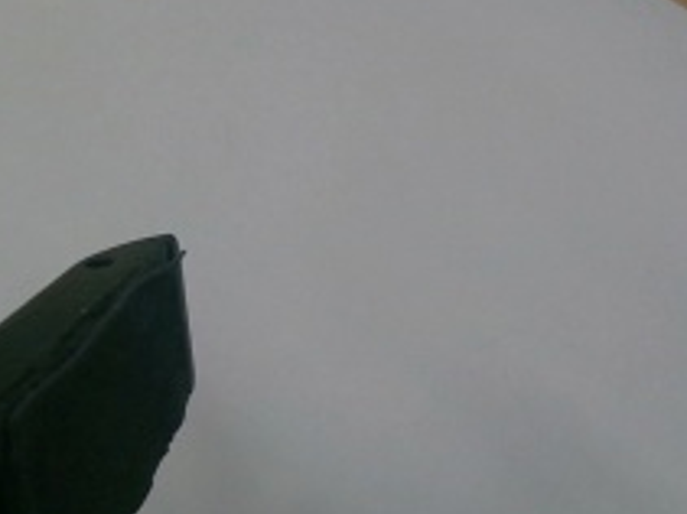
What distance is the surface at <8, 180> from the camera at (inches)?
Roughly 7.6 inches from the viewpoint.
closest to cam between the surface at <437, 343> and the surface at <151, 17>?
The surface at <437, 343> is closer.
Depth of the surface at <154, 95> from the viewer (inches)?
Maybe 9.0 inches.
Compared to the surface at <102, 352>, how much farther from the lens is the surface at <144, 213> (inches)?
That's about 4.7 inches.
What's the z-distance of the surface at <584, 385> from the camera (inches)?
7.3 inches from the camera.
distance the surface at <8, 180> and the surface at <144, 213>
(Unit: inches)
Best guess: 1.3 inches.
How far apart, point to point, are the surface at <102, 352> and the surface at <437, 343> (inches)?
Best guess: 4.8 inches.
